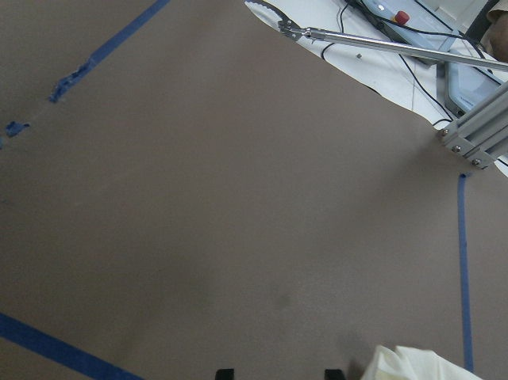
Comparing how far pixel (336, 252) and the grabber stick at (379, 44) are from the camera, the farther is the grabber stick at (379, 44).
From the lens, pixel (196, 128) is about 316 mm away.
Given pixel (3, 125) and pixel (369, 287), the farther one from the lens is pixel (369, 287).
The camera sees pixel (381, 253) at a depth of 330 mm.
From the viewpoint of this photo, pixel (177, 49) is 358 mm away.
